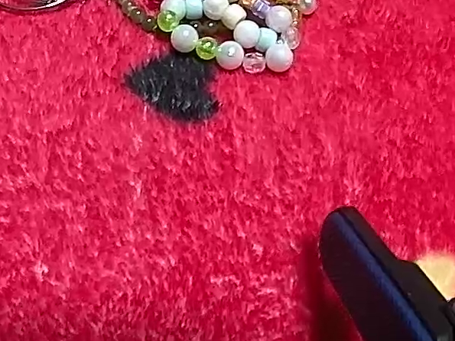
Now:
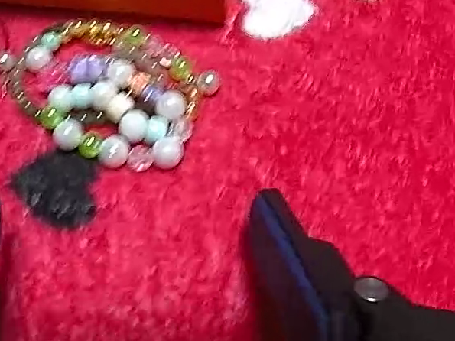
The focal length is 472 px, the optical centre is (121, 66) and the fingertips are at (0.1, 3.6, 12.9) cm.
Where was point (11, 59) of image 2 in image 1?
out of view
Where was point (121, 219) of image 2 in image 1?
[242, 116]
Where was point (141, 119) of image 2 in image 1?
[254, 27]
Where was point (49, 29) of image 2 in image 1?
out of view
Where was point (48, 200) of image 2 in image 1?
[168, 98]
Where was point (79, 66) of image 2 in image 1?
out of view
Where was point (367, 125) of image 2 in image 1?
[438, 52]
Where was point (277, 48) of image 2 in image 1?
out of view
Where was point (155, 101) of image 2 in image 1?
[266, 13]
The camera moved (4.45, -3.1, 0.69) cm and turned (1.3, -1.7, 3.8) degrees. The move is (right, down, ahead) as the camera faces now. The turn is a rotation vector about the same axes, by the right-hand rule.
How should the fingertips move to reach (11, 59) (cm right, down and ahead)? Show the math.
In image 1: out of view, so can't triangulate
Depth by eye ≈ 18.3 cm
Right of the camera = (x - centre x) × depth / focal length = (11 - 121) × 18.3 / 472 = -4.3 cm
Down from the camera = (y - centre y) × depth / focal length = (59 - 66) × 18.3 / 472 = -0.3 cm
Offset = (right, down, depth) - fingertips = (-4.3, -0.3, 18.3) - (0.1, 3.6, 12.9) = (-4.4, -3.9, 5.4) cm
Between the fingers? no
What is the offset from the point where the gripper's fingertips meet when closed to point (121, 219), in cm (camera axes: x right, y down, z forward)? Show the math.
In image 1: (242, 116)
Lens distortion: small
With the camera's turn undone = (242, 116) rotated by (-1.3, 1.7, -3.8) degrees = (261, 119)
Disparity in x = 261 - 121 = 140 px
Pixels from centre = 261 - 121 = 140 px
Depth = (focal length × move right - pixels from centre × move ahead) / disparity = (472 × 4.45 - 140 × 0.69) / 140 = (2100.4 - 96.6) / 140 = 2003.8 / 140 = 14.3 cm
Right of the camera ≈ 0.0 cm
Down from the camera ≈ 4.8 cm
Offset = (right, down, depth) - fingertips = (0.0, 4.8, 14.3) - (0.1, 3.6, 12.9) = (-0.1, 1.2, 1.4) cm
Between the fingers? maybe
